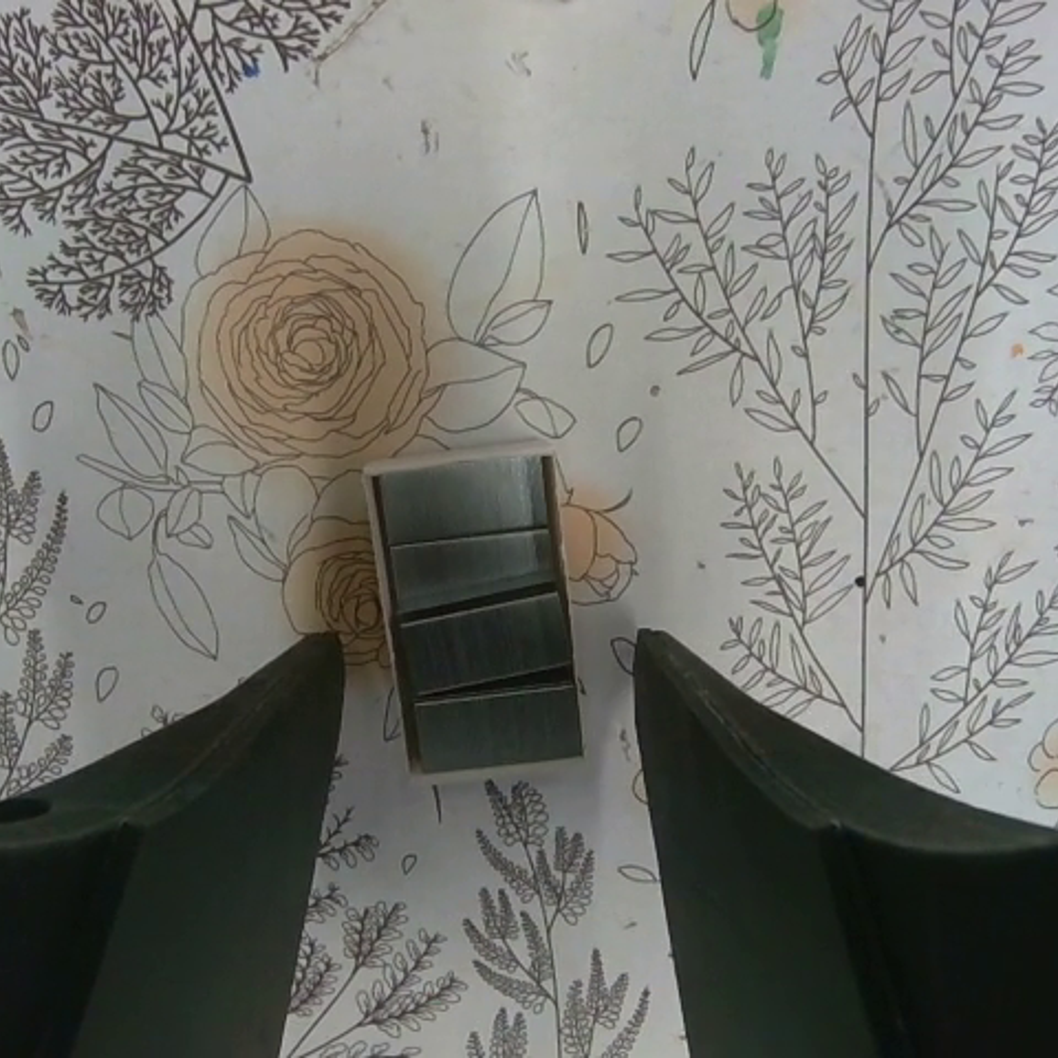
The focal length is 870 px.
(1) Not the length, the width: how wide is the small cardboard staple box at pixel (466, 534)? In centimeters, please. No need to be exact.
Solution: 3 centimeters or so.
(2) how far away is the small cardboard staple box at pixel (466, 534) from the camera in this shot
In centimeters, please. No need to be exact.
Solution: Its depth is about 14 centimeters.
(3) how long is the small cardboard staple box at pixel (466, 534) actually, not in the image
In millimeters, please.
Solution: I'd say 52 millimeters.
